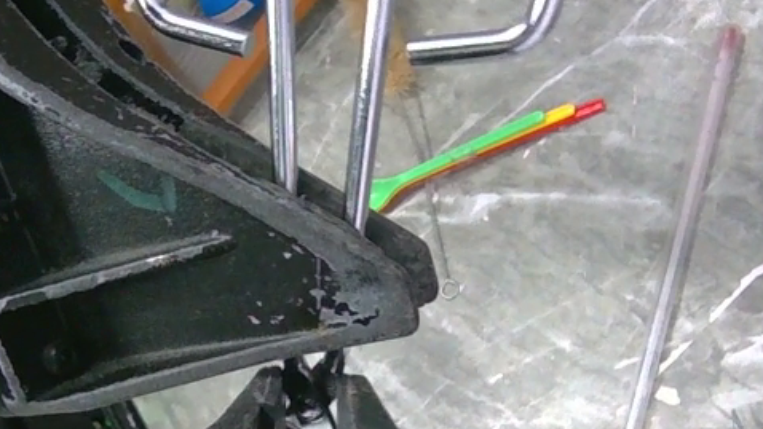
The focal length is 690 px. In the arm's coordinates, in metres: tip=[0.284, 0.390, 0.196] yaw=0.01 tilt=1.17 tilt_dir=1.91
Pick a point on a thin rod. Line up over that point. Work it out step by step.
Thin rod: at (676, 240)
Going straight down, the gripper lands at: (316, 386)
Gap right in the picture ≈ 0.037 m
Gap up in the picture ≈ 0.067 m
Picture right, in the arm's axes = (cos(yaw), sin(yaw)) = (cos(0.01), sin(0.01)) = (1.000, 0.010)
Picture up, in the arm's axes = (-sin(yaw), cos(yaw)) = (-0.010, 1.000)
Move = gap right × picture right + gap up × picture up = 0.037 × (1.000, 0.010) + 0.067 × (-0.010, 1.000) = (0.036, 0.067) m
New position = tip + move = (0.284, 0.390) + (0.036, 0.067) = (0.320, 0.457) m
Length of the move = √(0.036² + 0.067²) = 0.076 m
Lined up already (within 0.02 m)? 0.076 ≥ 0.02, so no
